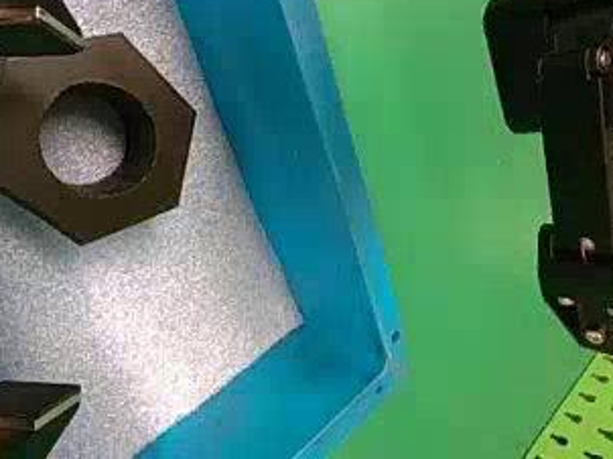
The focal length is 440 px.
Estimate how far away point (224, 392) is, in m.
0.305
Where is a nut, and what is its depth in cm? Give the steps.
Position in the image: (96, 210)
Edges: (71, 239), (104, 37)
Size in pixels = √((104 - 71)² + (239 - 37)²) = 205 px
Real size ≈ 9.3 cm
Distance = focal length · real size / size in pixels = 440 · 9.3 / 205 = 20.0 cm
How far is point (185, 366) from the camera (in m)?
0.290
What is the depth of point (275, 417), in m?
0.277
